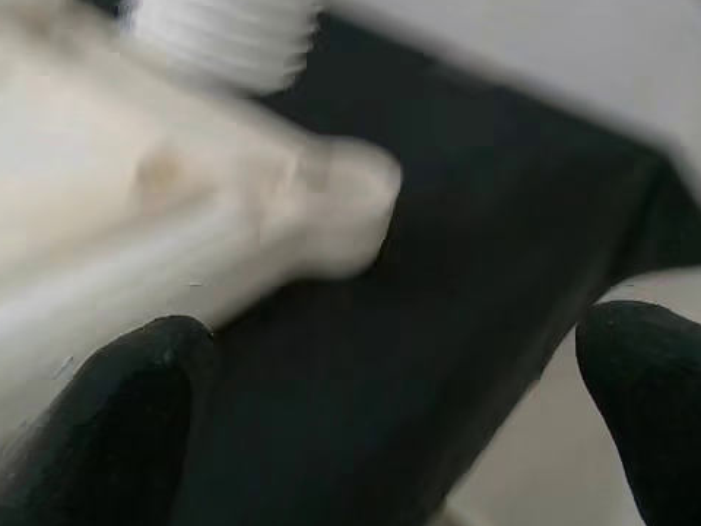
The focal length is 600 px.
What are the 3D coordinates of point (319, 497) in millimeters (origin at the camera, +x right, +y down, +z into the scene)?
(-12, 89, 224)

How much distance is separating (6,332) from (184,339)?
0.502ft

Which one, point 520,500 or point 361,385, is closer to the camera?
point 361,385

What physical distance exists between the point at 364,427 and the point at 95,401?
0.618 feet

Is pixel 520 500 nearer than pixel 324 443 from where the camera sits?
No

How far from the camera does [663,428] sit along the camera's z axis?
7.7 cm

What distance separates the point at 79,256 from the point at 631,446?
8.19 inches

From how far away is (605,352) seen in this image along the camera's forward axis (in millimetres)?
91

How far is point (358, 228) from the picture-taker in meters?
0.305

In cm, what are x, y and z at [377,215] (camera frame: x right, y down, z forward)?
(1.4, -2.5, 30.5)

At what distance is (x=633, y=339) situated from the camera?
8.6cm

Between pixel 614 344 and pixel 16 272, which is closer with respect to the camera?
pixel 614 344

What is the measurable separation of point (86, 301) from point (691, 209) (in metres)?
0.467

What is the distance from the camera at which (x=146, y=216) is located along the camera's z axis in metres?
0.253

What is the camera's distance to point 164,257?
0.246m

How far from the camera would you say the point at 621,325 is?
3.55 inches

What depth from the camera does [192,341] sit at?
9.2cm

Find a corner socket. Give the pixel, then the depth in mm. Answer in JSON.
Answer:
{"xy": [346, 205], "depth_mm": 294}
